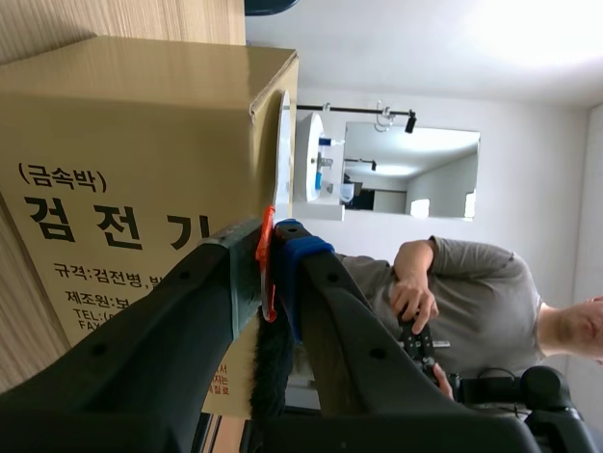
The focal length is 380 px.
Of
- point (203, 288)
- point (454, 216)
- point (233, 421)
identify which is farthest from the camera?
point (454, 216)

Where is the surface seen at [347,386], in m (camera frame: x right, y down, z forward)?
(0.008, 0.026, 0.062)

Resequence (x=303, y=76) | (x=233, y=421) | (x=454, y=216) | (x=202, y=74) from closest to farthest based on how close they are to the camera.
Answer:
(x=202, y=74) → (x=233, y=421) → (x=303, y=76) → (x=454, y=216)

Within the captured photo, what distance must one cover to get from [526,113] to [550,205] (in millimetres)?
606

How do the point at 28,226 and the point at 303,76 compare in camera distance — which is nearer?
the point at 28,226

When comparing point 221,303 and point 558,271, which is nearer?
point 221,303

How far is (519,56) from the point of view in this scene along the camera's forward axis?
179.2 centimetres

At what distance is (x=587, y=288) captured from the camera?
7.292ft

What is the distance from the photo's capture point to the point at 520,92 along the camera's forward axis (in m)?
2.19

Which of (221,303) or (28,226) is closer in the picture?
(221,303)

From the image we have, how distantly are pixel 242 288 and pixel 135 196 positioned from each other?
0.185 ft

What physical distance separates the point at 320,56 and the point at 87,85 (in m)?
2.06

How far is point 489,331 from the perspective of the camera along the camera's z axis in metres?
0.94

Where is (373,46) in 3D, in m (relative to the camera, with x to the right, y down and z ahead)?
(0.355, -0.889, 1.841)

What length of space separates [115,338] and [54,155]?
0.300 feet

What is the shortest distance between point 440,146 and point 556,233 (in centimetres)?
91.4

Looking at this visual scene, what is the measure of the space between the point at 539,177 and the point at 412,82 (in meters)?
1.02

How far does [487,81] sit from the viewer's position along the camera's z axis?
6.847 feet

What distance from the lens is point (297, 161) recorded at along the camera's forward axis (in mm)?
2263

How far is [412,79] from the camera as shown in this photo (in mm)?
2165

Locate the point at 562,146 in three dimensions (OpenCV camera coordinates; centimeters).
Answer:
(164.2, -50.7, 232.3)

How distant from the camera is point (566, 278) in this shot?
92.48 inches

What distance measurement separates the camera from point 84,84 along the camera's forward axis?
0.12 m
